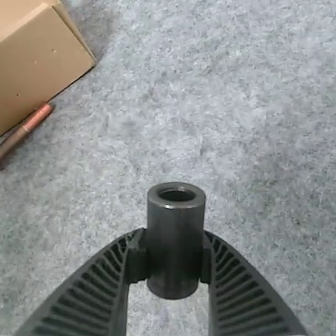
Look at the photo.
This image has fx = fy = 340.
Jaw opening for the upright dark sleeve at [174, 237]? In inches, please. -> ~0.8 inches
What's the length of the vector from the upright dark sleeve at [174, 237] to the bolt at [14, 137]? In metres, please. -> ~0.230 metres
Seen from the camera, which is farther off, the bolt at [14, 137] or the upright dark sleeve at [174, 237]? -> The bolt
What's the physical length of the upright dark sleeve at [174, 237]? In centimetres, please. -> ~4.3 centimetres
